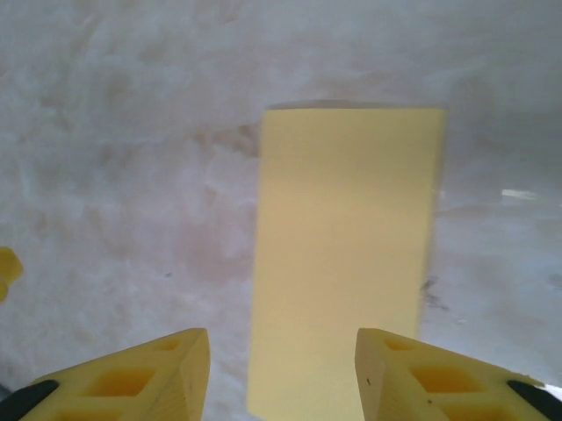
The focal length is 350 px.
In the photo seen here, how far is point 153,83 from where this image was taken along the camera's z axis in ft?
0.795

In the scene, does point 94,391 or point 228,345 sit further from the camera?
point 228,345

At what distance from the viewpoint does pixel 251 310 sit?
0.725 feet

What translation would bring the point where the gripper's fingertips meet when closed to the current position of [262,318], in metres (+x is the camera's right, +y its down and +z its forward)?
(-0.012, 0.031, 0.124)

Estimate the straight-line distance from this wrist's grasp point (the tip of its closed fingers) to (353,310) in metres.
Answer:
0.107

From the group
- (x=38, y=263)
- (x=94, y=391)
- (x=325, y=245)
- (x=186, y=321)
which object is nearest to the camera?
(x=94, y=391)

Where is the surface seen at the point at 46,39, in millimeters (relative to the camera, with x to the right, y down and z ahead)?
(-200, -149, 291)

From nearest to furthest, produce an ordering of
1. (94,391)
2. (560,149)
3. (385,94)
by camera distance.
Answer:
1. (94,391)
2. (560,149)
3. (385,94)

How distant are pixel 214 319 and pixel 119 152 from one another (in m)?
0.146

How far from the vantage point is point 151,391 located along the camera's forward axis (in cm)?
6.0

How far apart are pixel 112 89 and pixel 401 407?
11.08 inches

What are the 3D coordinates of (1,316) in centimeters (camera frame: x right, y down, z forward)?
(-29.9, 10.9, 36.5)

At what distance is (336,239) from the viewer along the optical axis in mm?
192

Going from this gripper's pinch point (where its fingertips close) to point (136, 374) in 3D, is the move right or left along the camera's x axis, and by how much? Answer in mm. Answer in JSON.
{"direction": "left", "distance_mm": 30}

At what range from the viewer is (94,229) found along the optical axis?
0.284 metres

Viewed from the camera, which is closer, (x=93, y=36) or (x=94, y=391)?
(x=94, y=391)

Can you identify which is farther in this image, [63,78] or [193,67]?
[63,78]

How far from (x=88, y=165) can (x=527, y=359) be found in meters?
0.316

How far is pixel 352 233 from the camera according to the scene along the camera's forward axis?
0.188m

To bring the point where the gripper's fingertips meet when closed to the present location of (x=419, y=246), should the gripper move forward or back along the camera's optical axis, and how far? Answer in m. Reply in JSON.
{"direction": "forward", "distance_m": 0.080}

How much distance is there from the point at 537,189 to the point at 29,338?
435 mm

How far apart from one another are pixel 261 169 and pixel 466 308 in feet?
0.435

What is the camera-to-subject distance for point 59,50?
0.285 meters

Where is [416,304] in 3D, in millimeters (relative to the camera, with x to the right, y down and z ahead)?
(69, 46, 176)

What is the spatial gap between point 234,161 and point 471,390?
0.179m

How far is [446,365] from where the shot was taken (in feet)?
0.228

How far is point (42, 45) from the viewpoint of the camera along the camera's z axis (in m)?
0.295
